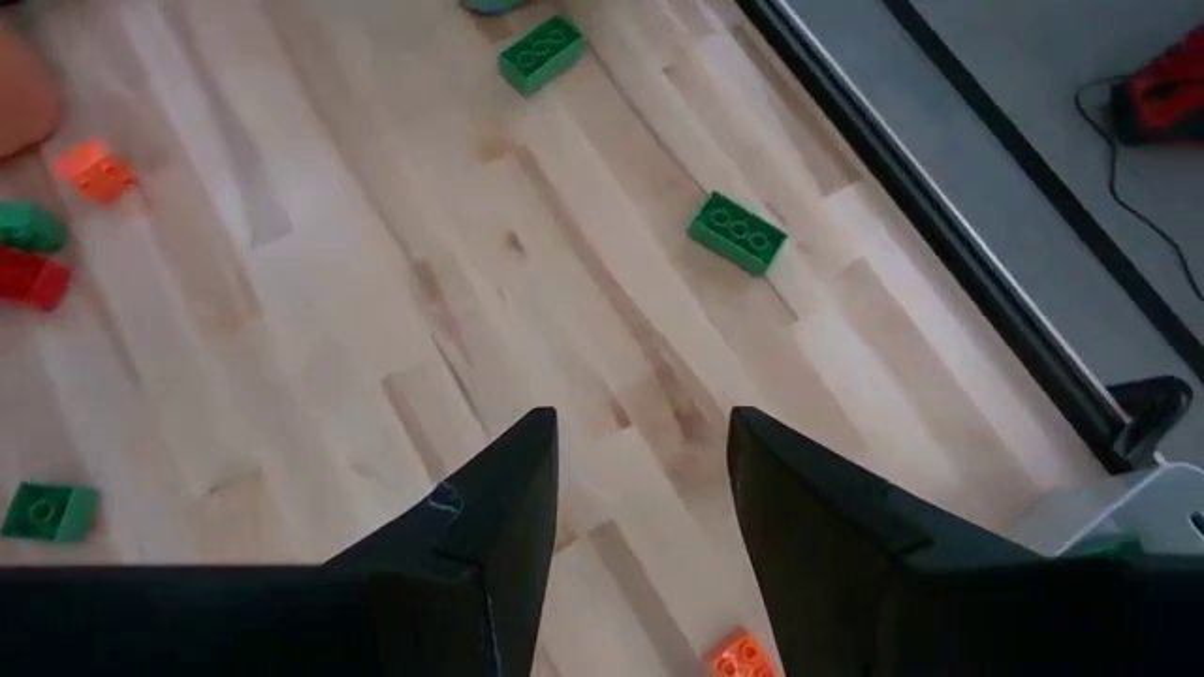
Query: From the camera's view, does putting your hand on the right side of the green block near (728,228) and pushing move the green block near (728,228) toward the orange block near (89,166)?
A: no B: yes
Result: B
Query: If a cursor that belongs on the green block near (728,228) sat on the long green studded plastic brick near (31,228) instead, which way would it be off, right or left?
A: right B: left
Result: B
